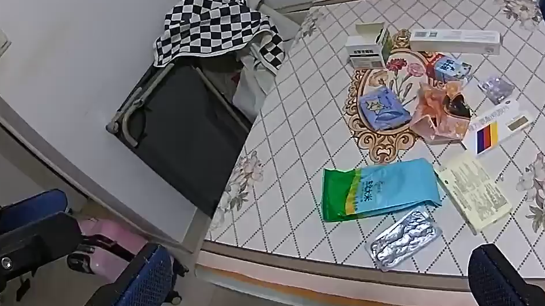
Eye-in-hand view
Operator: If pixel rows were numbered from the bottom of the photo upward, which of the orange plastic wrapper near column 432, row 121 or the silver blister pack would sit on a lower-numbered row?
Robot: The silver blister pack.
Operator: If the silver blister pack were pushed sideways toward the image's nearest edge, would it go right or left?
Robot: Right.
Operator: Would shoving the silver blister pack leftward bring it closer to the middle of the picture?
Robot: Yes.
